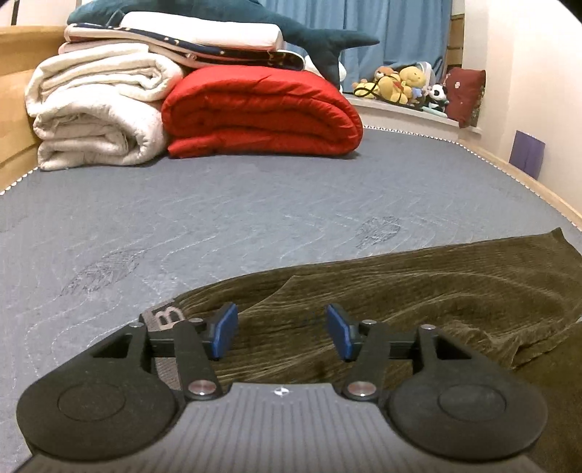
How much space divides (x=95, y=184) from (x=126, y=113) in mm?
227

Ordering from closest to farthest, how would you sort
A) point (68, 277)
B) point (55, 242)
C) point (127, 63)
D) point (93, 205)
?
point (68, 277), point (55, 242), point (93, 205), point (127, 63)

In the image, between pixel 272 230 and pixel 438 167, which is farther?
pixel 438 167

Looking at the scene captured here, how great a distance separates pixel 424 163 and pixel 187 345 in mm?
1059

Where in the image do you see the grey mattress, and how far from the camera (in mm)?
(218, 226), 454 mm

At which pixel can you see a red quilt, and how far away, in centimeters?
(262, 112), 71.1 centimeters

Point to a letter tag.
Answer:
[166,316]

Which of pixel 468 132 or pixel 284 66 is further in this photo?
pixel 468 132

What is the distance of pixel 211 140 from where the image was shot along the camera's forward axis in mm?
753

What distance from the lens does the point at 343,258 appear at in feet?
1.32

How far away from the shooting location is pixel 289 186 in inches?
24.10

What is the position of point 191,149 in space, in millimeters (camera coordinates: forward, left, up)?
(751, 292, 301)

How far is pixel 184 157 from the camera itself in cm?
76.6

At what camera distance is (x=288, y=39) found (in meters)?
0.80

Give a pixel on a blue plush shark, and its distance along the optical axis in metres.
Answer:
(291, 26), 0.750 metres

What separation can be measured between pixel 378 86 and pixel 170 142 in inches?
53.99

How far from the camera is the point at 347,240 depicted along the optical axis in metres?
0.44

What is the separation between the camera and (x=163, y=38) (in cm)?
62.1

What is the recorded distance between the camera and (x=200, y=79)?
63.9cm

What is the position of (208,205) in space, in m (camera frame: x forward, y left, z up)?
(0.511, 0.153, 0.085)

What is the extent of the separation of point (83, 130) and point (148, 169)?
0.32 meters
